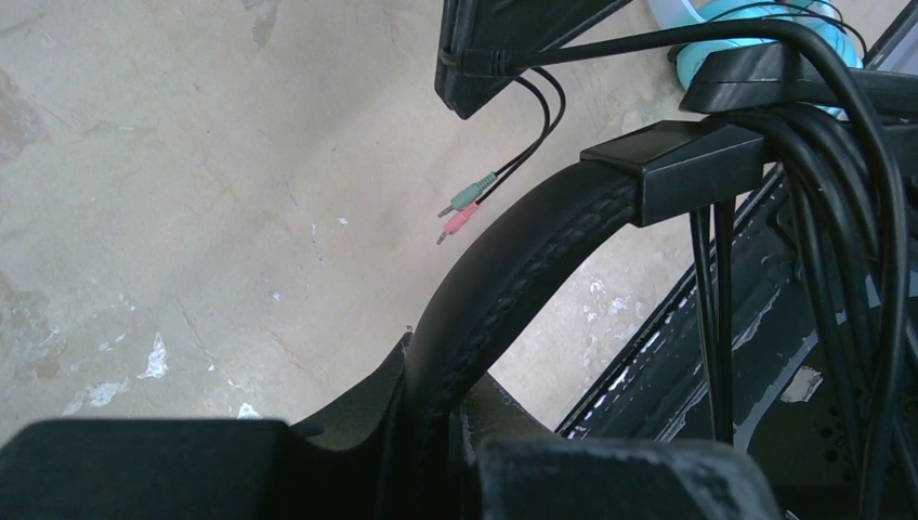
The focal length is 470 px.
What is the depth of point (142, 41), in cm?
32.0
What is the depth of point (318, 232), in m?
0.338
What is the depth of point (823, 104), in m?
0.085
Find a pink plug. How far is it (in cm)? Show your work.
Position in the image: (454, 224)
Opposite edges: (436, 242), (476, 202)
Size in pixels = √((476 - 436)² + (242 - 202)²) = 57 px
Real size ≈ 4.4 cm
Distance from the camera = focal length · real size / size in pixels = 470 · 4.4 / 57 = 36.3 cm
